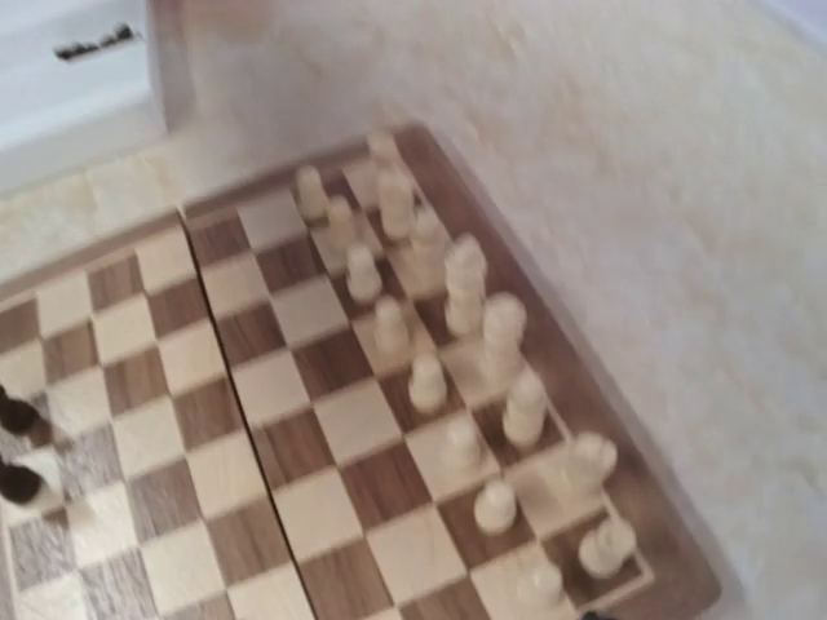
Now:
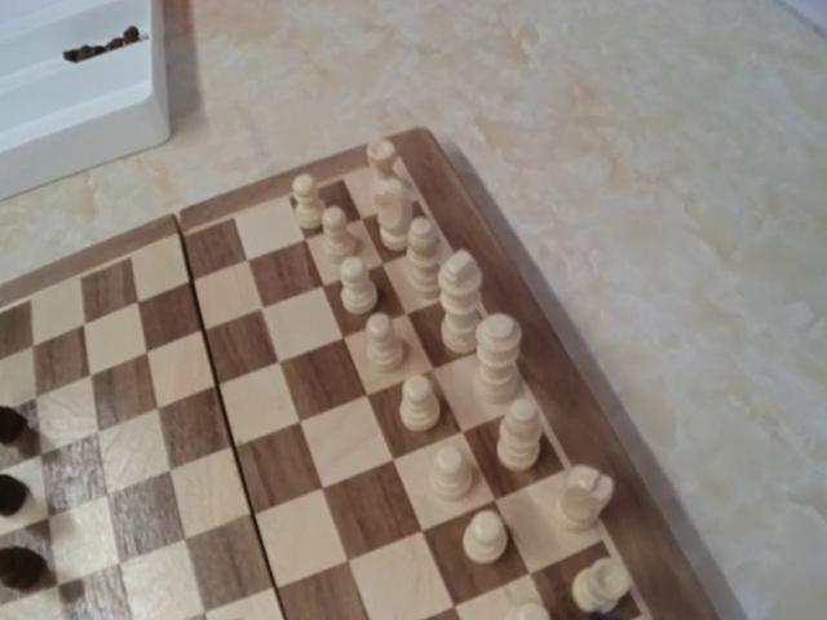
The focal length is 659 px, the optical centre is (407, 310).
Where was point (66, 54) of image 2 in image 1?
[58, 52]
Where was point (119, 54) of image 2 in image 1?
[112, 52]
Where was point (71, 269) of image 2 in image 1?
[75, 262]
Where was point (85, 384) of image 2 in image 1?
[96, 375]
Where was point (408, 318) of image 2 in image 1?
[412, 303]
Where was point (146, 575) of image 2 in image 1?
[166, 556]
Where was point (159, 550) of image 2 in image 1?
[178, 532]
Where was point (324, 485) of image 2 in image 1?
[338, 463]
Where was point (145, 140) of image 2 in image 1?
[142, 136]
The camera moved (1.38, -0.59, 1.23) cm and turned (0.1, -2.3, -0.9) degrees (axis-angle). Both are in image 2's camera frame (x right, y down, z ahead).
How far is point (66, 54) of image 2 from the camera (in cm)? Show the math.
Match in image 1: (58, 52)
Lens distortion: too large to triangulate
Depth: about 46.4 cm
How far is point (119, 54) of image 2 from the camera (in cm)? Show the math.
Match in image 1: (112, 52)
Lens distortion: too large to triangulate
Depth: about 42.5 cm
